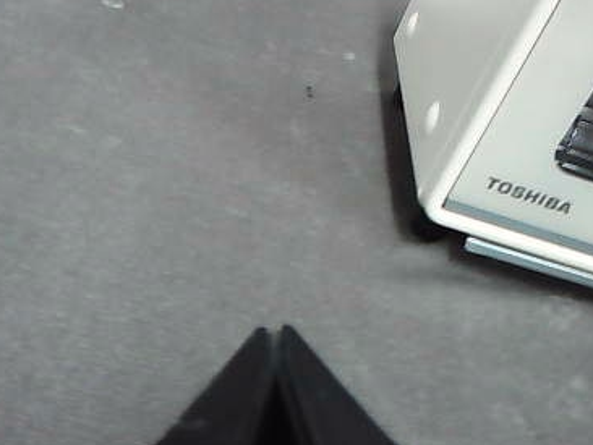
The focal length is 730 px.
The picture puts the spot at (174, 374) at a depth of 26.6 centimetres.
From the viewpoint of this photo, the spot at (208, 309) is 29.6 centimetres away.
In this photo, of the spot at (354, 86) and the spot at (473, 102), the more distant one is the spot at (354, 86).
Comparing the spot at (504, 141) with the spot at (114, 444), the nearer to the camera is the spot at (114, 444).
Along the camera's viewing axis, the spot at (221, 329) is 29.0 centimetres out.
